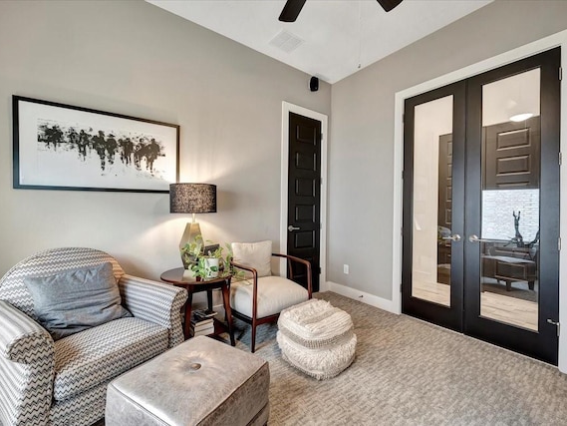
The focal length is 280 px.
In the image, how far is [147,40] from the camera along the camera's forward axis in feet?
8.32

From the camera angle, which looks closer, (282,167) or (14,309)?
(14,309)

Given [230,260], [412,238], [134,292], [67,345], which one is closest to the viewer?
[67,345]

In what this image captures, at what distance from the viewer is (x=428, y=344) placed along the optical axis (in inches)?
98.5

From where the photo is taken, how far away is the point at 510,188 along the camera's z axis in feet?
7.76

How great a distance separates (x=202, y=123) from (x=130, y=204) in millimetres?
1071

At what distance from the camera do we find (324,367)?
1.97 m

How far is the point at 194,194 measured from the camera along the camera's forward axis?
94.0 inches

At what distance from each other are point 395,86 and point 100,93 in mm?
3001

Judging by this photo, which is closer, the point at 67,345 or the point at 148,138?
the point at 67,345

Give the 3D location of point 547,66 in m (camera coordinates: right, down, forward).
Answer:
(2.10, -1.16, 2.18)

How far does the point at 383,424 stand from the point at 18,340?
1.89m

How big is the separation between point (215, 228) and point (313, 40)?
2.30m

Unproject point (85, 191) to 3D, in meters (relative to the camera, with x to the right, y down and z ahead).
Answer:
(-1.59, -0.18, 2.27)

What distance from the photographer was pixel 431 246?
295cm

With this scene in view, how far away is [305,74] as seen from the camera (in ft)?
12.2

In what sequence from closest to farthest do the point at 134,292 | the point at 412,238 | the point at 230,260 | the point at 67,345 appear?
the point at 67,345
the point at 134,292
the point at 230,260
the point at 412,238

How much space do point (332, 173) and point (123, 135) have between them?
261 cm

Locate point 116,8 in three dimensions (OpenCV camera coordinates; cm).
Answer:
(-142, -173, 239)

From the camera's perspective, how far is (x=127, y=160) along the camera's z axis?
2.46 metres

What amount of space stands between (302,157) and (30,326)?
3069 mm

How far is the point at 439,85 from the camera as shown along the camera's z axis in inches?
111

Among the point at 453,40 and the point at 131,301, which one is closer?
the point at 131,301
